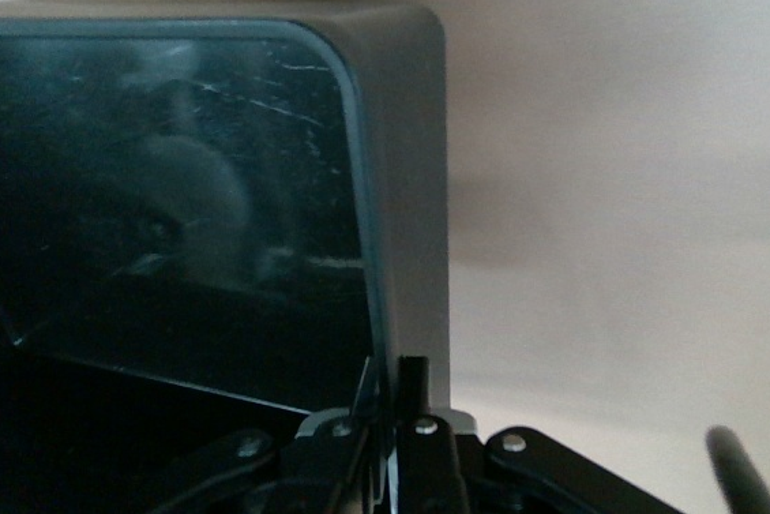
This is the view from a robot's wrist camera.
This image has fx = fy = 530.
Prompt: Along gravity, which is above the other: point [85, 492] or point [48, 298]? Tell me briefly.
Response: It's point [85, 492].

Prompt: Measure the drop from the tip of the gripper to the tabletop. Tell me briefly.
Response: The drop is 13.9 centimeters.

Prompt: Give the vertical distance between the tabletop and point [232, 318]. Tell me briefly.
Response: Its height is 6.2 centimeters.

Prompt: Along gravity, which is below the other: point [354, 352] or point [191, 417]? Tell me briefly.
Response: It's point [354, 352].

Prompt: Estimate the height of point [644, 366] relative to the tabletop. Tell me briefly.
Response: Its height is 0.0 centimeters.

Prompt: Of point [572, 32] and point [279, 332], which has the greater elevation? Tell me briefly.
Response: Point [279, 332] is higher.

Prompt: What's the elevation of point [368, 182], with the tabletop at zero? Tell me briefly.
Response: Its height is 15.4 centimeters.

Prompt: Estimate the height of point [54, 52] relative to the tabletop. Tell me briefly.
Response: It's 7.0 centimeters up.

